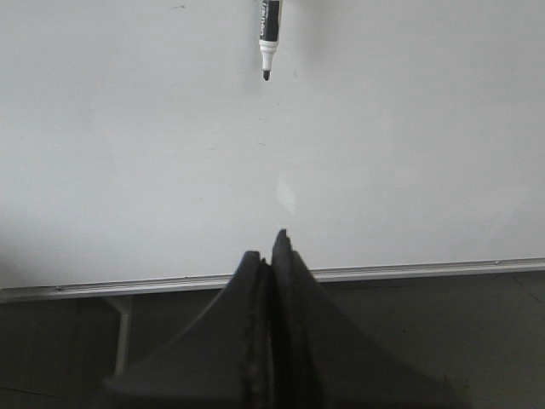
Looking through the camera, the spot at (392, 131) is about 385 mm away.
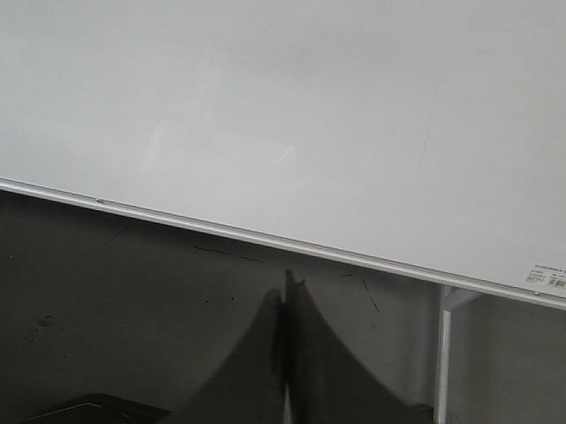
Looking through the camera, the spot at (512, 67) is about 366 mm away.
